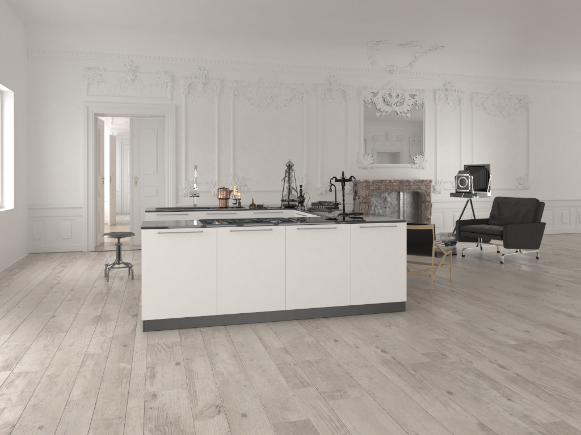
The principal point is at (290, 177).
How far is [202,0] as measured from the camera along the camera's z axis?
715 cm

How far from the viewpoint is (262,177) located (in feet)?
31.3

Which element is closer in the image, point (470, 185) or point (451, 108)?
point (470, 185)

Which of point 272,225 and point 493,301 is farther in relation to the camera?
point 493,301

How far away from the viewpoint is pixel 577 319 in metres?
4.58

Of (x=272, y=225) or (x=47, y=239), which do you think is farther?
(x=47, y=239)

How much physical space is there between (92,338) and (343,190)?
285 centimetres

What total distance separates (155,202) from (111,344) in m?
5.86

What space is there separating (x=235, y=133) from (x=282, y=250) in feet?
17.0

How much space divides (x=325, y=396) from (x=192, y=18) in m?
6.52

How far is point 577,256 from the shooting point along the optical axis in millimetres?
8136

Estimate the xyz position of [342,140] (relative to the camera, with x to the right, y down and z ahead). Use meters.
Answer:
(1.04, -0.73, 9.97)

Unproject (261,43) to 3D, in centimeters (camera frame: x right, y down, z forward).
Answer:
(-54, -248, 927)

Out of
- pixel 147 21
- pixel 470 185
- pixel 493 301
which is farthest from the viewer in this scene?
pixel 470 185

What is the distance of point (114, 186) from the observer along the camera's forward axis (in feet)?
44.5

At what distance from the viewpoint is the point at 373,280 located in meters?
4.76

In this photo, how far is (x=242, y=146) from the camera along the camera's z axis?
31.0ft

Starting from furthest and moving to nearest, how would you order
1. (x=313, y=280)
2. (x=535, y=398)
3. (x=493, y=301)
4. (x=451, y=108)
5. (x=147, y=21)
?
(x=451, y=108), (x=147, y=21), (x=493, y=301), (x=313, y=280), (x=535, y=398)

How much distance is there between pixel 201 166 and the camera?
924 centimetres

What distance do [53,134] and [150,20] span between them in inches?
102

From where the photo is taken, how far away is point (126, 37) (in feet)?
28.6

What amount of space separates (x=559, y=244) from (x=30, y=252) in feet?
31.6

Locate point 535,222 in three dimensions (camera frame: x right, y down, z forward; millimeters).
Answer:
(3857, 706, 7884)
